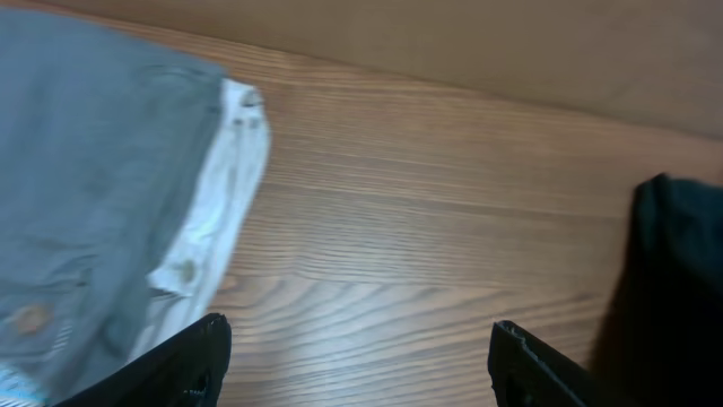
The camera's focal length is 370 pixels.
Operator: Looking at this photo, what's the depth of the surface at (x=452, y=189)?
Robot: 40.7 centimeters
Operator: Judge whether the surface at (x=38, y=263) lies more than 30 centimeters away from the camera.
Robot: no
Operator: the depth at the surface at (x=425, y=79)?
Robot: 45.6 centimeters
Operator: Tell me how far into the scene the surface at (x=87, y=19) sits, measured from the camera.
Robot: 35.8 centimeters
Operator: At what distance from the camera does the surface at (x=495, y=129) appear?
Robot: 45.8 centimeters
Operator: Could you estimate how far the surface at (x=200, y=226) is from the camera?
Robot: 28.0 centimeters
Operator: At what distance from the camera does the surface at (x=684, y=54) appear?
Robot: 42.2 centimeters
